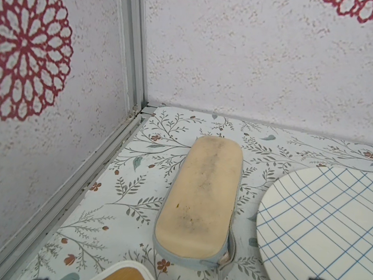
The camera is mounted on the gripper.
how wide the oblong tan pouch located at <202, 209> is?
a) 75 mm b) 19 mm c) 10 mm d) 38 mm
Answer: a)
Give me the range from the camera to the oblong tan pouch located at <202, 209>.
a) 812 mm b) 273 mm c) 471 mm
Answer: b)
